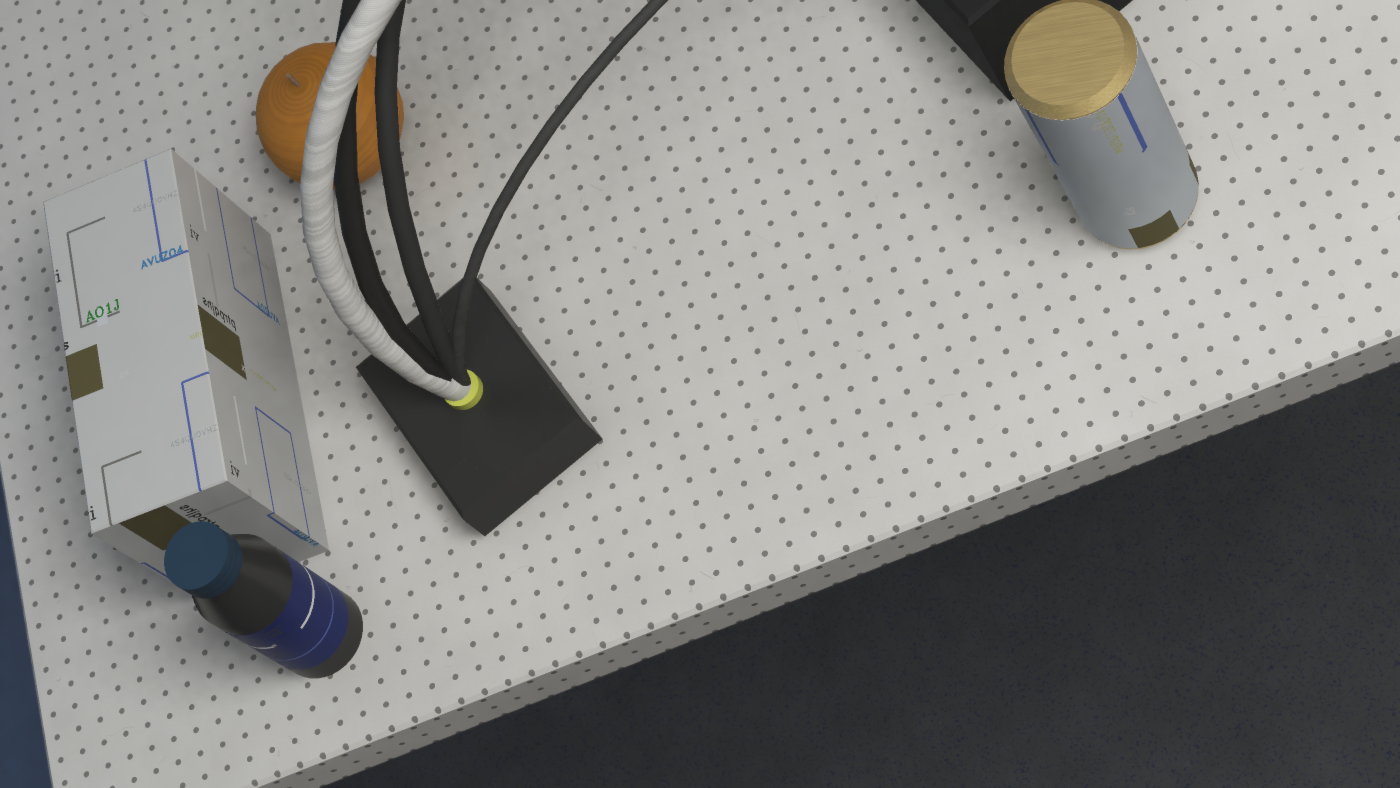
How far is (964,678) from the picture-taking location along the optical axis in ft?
6.65

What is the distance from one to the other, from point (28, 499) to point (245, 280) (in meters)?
0.16

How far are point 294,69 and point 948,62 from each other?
1.001 ft

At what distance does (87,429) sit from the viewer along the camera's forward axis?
1.26 metres

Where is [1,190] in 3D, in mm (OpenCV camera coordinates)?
(-355, -104, 1459)

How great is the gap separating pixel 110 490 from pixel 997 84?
42.8 cm

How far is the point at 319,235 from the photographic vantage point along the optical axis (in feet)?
3.90

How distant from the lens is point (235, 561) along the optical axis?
120.1 cm

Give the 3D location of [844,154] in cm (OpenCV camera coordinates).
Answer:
(6.5, -10.8, 129.5)

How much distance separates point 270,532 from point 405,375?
0.10 m

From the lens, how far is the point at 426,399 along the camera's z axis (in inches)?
50.88

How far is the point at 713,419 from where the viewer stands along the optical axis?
49.98 inches

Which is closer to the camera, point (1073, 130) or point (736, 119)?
point (1073, 130)

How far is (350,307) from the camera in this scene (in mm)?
1221

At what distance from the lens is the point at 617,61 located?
1.36m

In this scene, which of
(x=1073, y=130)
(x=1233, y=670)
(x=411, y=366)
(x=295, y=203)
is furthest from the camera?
(x=1233, y=670)

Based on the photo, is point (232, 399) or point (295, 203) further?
point (295, 203)

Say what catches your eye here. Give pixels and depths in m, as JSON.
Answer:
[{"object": "can", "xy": [1102, 122], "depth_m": 1.121}, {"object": "box", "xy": [180, 364], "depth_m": 1.259}]
